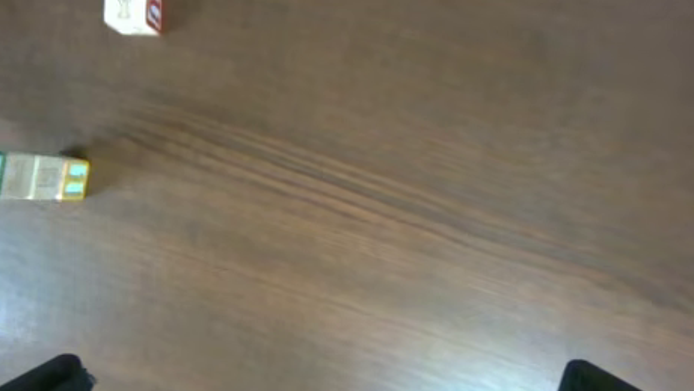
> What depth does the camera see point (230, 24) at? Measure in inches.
The depth is 14.7 inches.
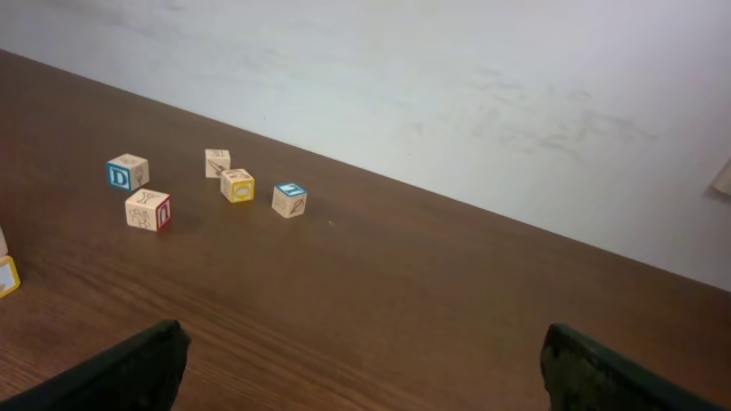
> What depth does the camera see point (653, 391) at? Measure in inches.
The depth is 2.4 inches.
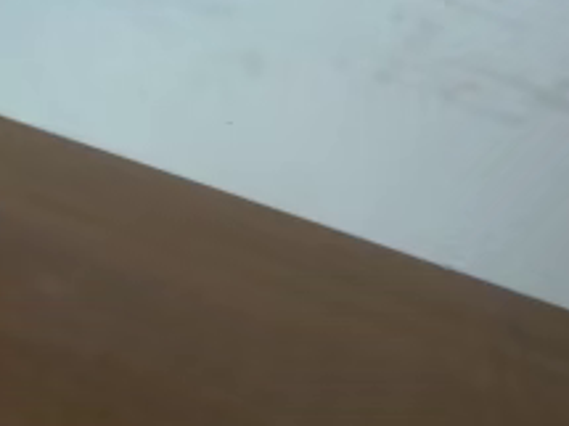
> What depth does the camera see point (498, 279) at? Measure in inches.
The depth is 25.5 inches.
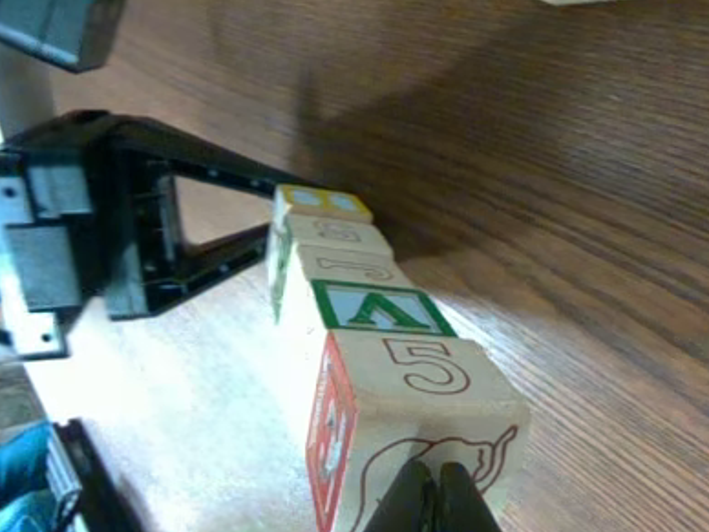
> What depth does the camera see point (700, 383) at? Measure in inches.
The depth is 5.2 inches.
